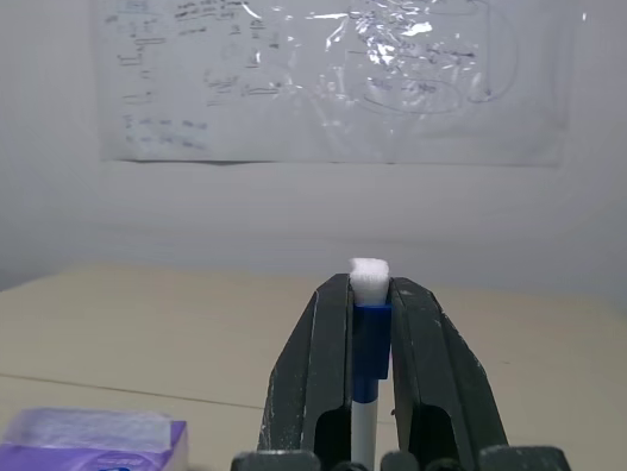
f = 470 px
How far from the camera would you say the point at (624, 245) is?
It's roughly 118.4 centimeters from the lens.
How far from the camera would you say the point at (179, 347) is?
It's roughly 68.8 centimeters from the lens.
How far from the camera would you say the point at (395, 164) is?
It's roughly 122.9 centimeters from the lens.
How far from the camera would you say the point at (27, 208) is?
It's roughly 151.2 centimeters from the lens.
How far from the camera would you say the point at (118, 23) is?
It's roughly 133.3 centimeters from the lens.
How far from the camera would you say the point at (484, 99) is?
It's roughly 116.3 centimeters from the lens.
